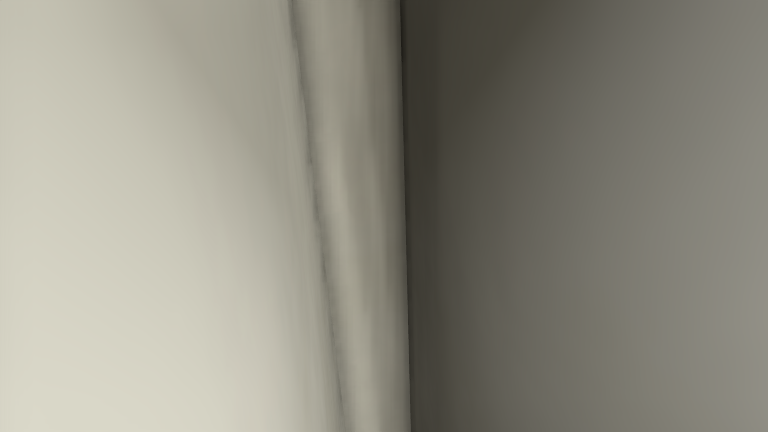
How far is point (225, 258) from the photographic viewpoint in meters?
0.111

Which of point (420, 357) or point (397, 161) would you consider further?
point (420, 357)

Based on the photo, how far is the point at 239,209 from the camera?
0.134 meters

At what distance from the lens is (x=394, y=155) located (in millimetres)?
764

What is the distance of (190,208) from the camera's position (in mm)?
88

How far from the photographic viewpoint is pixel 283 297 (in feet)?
0.690

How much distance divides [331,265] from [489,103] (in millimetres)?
557

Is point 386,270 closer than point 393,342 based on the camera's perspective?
Yes

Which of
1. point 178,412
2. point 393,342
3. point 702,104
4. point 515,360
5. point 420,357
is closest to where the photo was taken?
point 178,412

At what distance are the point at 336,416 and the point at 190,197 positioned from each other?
0.614 meters

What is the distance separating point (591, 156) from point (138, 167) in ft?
0.673

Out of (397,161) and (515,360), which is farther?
(397,161)

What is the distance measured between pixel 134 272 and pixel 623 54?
0.646 feet

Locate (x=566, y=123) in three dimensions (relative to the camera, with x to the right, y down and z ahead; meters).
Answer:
(0.094, -0.048, 0.240)

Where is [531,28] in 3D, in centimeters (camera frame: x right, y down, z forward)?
(8.5, -10.8, 26.7)

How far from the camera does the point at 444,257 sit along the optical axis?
551mm

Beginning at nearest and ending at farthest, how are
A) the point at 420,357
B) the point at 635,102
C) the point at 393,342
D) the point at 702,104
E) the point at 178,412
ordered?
the point at 178,412 → the point at 702,104 → the point at 635,102 → the point at 420,357 → the point at 393,342

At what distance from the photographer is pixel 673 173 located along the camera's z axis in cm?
16.9

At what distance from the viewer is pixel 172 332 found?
0.072 m

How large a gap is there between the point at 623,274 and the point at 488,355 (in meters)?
0.235

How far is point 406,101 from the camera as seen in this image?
2.262 ft

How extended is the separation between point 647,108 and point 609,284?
3.25 inches

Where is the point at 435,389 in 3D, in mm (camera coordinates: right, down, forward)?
(78, 263, 708)
